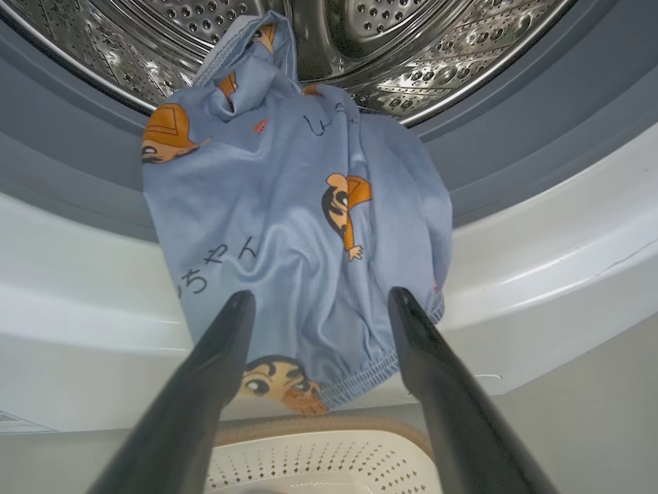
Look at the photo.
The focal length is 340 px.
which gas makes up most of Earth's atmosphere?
nitrogen

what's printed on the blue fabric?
cartoon characters and Japanese lettering

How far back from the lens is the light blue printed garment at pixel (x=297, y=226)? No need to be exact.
12 cm

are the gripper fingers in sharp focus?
No, the dark gripper fingers look blurry compared with the fabric.

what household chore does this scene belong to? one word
laundry

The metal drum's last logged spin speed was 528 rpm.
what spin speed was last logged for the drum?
528 rpm

